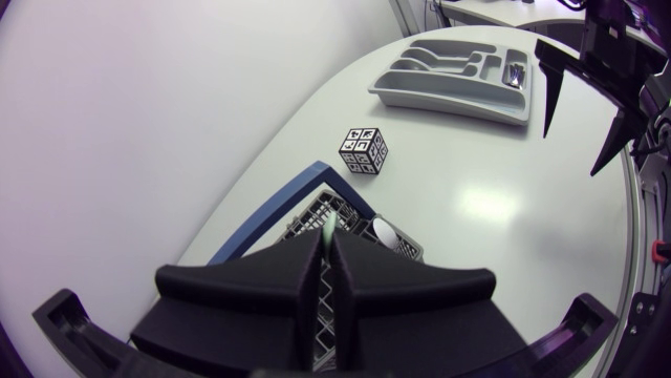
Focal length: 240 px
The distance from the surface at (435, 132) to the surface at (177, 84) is 61.0 centimetres.
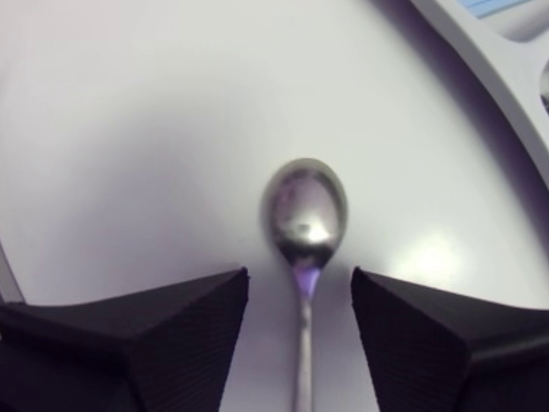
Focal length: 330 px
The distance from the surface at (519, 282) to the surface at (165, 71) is 17.9 centimetres.
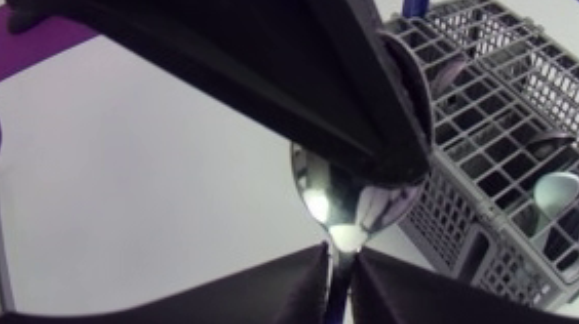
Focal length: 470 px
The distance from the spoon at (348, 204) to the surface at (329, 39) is 3.7 centimetres.
